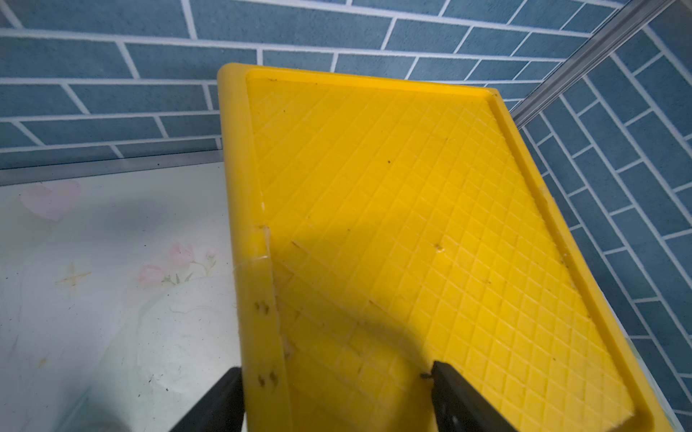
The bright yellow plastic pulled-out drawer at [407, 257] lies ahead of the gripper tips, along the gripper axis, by 32 millimetres.
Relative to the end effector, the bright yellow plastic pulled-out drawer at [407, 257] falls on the right.
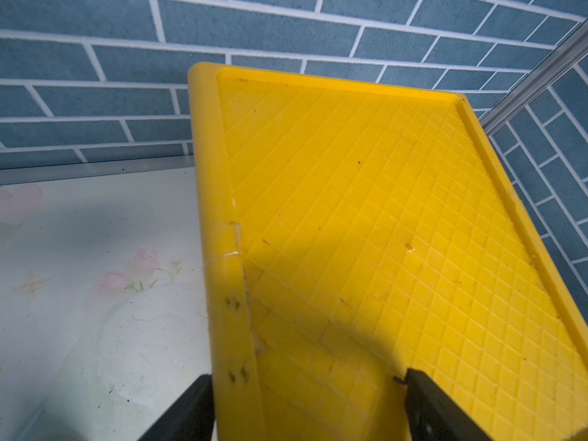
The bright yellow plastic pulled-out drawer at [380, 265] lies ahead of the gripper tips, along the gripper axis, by 32 millimetres.
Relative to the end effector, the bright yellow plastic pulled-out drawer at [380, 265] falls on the right.
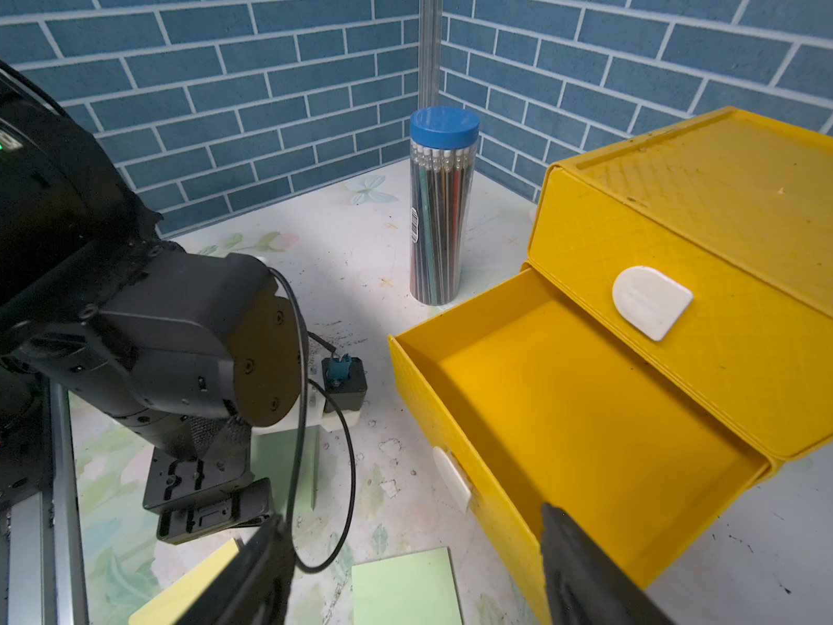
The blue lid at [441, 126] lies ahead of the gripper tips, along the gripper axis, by 309 millimetres.
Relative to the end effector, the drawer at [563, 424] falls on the right.
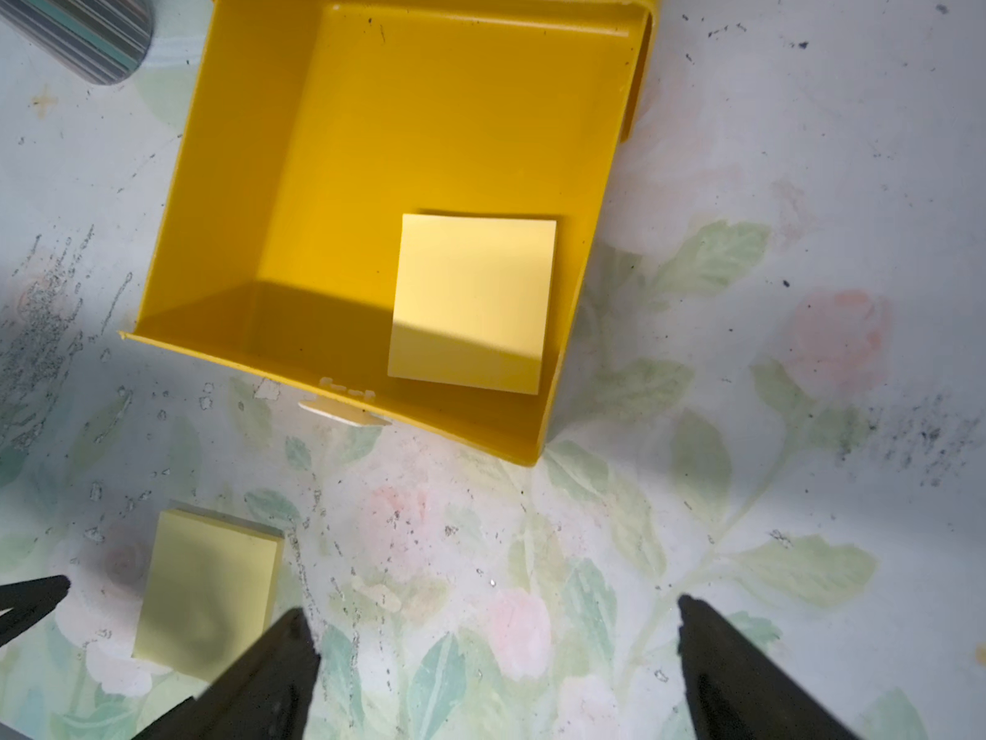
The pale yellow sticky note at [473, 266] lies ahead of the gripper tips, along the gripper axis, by 145 millimetres.
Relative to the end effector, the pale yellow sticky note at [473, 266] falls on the left.
